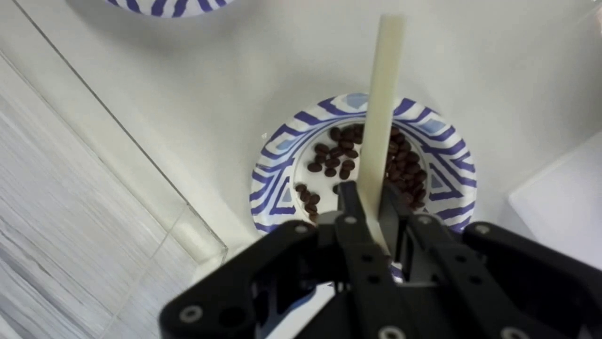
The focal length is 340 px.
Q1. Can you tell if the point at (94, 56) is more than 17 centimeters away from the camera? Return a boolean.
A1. True

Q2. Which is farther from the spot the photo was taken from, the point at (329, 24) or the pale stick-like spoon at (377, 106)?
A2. The point at (329, 24)

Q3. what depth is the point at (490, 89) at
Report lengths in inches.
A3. 9 inches

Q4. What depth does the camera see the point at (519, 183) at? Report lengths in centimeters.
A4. 26 centimeters

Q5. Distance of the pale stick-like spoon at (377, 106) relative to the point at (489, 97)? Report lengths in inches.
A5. 5 inches

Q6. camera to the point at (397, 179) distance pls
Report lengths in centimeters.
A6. 25 centimeters

